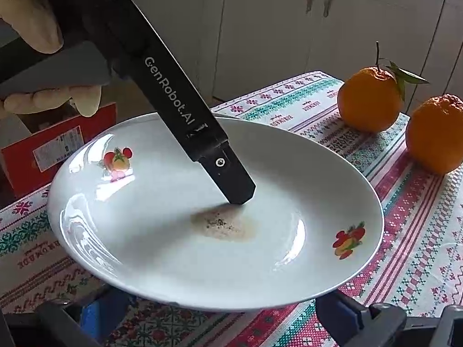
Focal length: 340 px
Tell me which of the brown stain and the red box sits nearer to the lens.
the brown stain
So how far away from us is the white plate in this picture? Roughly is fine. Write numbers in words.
seven inches
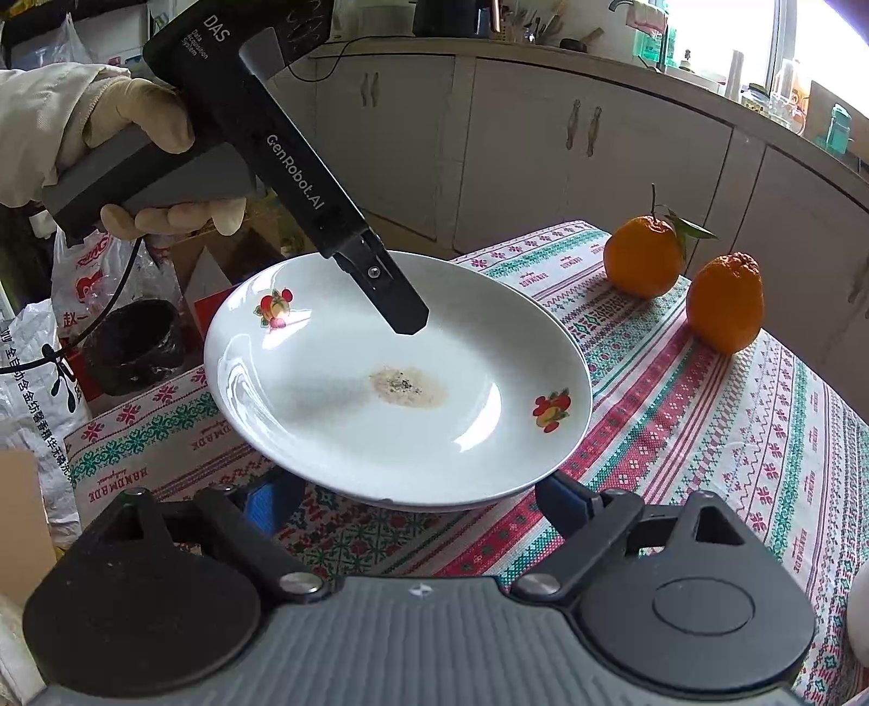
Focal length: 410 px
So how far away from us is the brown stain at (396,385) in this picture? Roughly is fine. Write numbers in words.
seven inches
